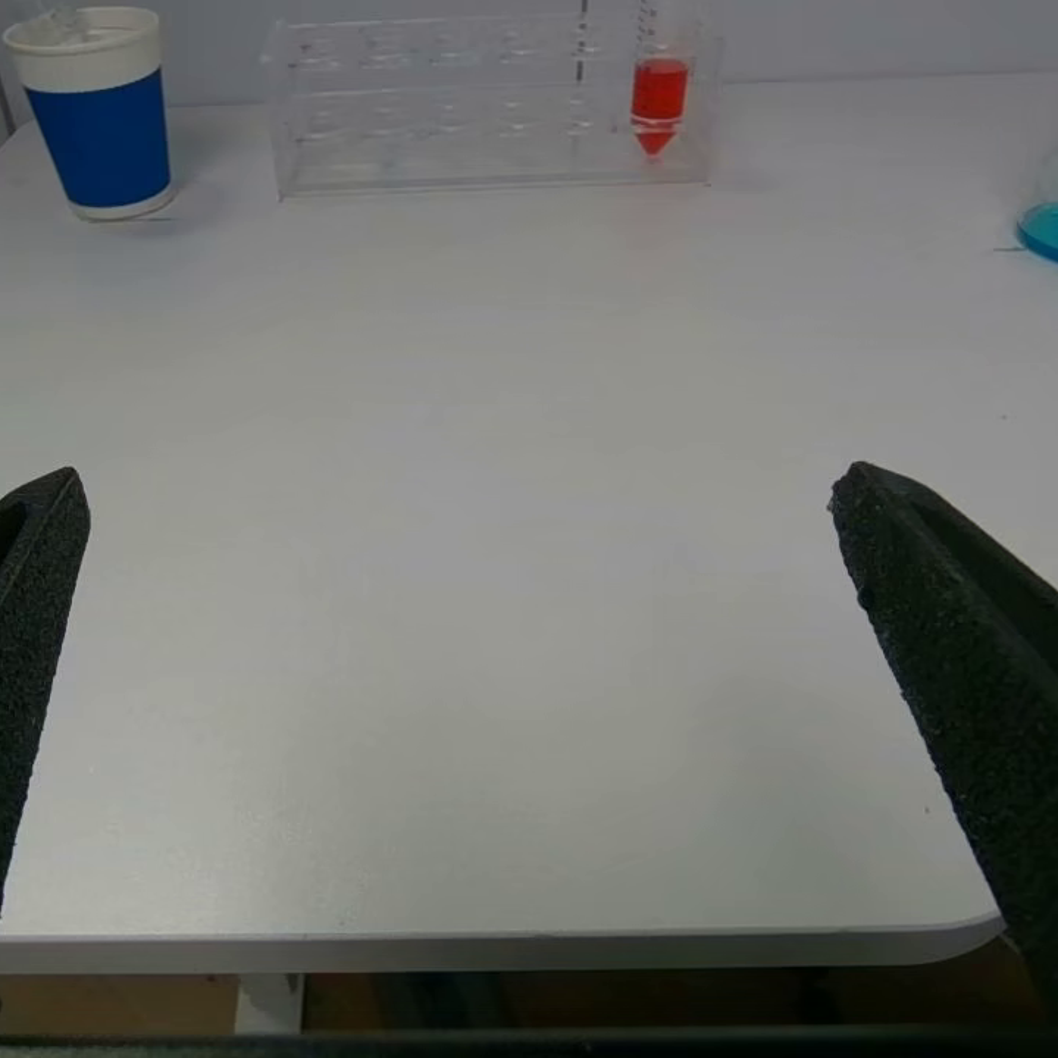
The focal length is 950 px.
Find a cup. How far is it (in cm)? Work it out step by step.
Location: (88, 63)
Edges: (36, 118), (165, 108)
Size in the image = √((165 − 36)² + (118 − 108)²) = 129 px
Real size ≈ 6.6 cm
Depth = focal length × real size ÷ size in the image = 950 × 6.6 ÷ 129 = 48.6 cm
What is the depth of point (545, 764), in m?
0.24
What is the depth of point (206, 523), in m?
0.33
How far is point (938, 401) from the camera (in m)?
0.36
